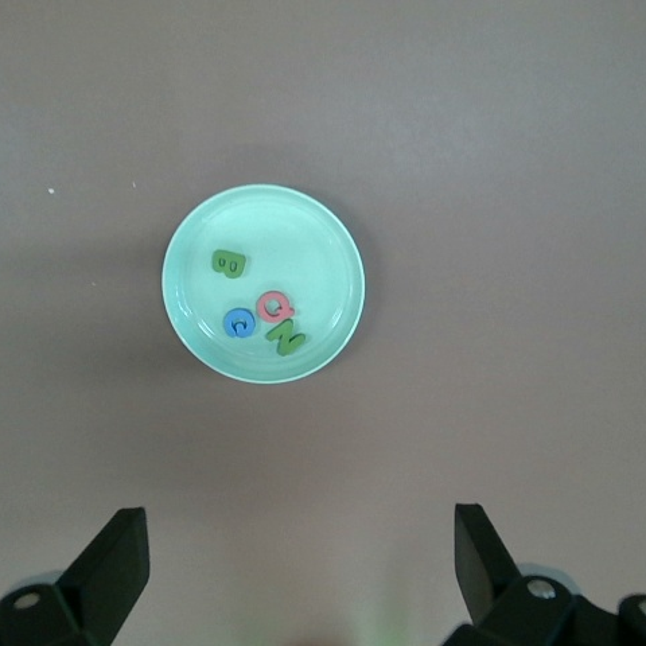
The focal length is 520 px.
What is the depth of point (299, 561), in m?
0.626
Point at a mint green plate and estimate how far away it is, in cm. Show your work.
Position in the image: (300, 255)
Endpoints: (163, 283), (364, 283)
Apparent size = 364 - 163 = 201 px
True size ~ 19.7 cm
Depth = focal length * true size / apparent size = 520 * 19.7 / 201 = 51.0 cm
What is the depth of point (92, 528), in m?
0.609
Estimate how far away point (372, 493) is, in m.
0.602
